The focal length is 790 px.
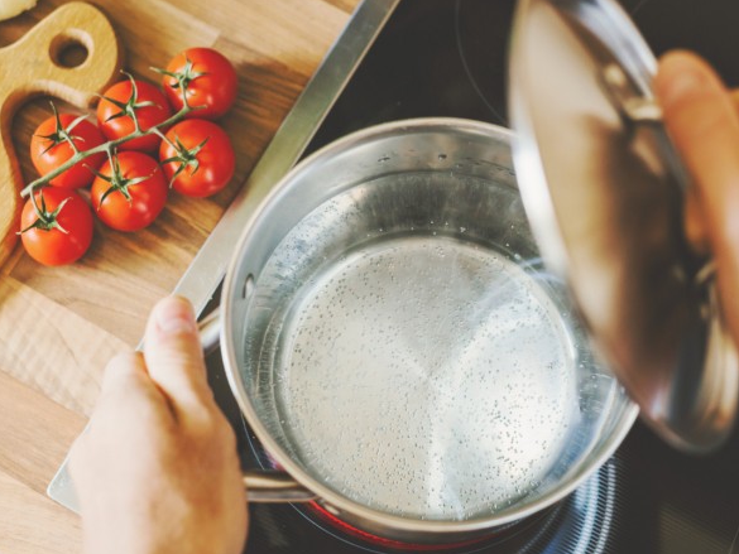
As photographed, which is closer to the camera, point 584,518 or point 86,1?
point 584,518

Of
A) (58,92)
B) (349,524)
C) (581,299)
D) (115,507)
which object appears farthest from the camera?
(58,92)

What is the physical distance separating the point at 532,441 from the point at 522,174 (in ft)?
1.10

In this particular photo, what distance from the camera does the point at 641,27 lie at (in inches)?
28.9

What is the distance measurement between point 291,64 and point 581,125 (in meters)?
0.37

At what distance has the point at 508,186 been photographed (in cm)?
65

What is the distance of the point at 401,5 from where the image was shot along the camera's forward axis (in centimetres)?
73

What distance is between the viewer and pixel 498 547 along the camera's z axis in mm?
606

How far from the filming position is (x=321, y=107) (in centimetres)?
70

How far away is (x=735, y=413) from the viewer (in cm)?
46

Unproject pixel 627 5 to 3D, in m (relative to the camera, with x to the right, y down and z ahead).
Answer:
(0.24, -0.25, 0.74)

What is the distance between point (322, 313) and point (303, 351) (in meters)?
0.04

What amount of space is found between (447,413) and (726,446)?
0.22 m

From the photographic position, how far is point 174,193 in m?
0.69

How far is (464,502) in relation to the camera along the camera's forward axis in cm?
62

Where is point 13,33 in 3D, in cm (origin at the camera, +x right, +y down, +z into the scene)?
(-33, -23, 73)

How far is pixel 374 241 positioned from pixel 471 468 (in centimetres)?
23

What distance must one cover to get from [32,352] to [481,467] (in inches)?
15.0

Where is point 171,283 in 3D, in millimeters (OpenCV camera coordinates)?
(-168, 5, 667)

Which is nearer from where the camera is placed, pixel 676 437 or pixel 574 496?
pixel 676 437

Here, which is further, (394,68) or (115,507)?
(394,68)

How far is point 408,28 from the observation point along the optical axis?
0.72m

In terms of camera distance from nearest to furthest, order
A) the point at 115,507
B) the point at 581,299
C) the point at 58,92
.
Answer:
the point at 581,299, the point at 115,507, the point at 58,92
